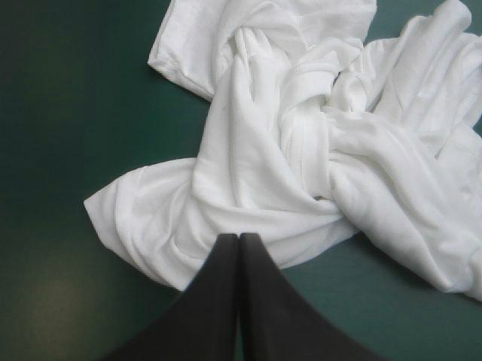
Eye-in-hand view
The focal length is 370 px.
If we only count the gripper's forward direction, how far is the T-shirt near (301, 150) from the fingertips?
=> Around 0.124 meters forward.
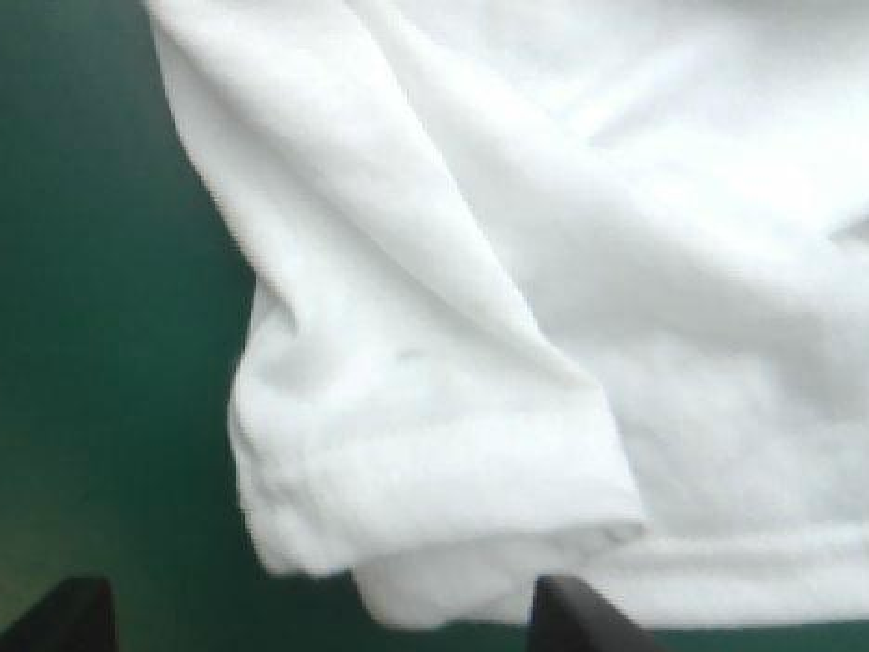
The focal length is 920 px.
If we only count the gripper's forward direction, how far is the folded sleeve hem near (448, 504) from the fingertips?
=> Around 0.038 meters forward.
